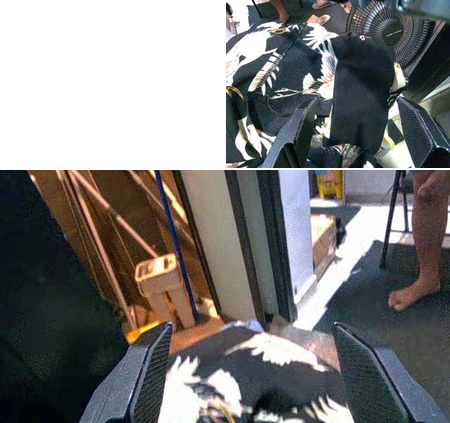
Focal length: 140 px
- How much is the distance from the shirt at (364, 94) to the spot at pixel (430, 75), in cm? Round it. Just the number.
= 55
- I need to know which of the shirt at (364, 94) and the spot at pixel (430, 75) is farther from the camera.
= spot at pixel (430, 75)
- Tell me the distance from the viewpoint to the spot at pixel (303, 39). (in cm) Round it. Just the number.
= 21
